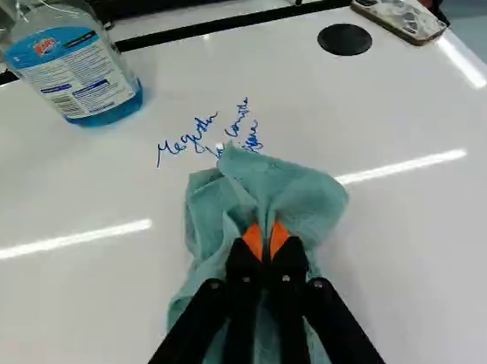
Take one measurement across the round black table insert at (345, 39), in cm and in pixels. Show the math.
Real size ≈ 9.1 cm
Edges: (317, 39), (372, 39)
Apparent size = 372 − 317 = 55 px
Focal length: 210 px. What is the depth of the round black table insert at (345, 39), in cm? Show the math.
Depth = focal length × real size / apparent size = 210 × 9.1 / 55 = 34.7 cm
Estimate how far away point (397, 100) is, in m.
0.29
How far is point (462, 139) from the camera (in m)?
0.26
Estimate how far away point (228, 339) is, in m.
0.09
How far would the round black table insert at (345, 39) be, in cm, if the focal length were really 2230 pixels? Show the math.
Depth = focal length × real size / apparent size = 2230 × 9.1 / 55 = 369.0 cm
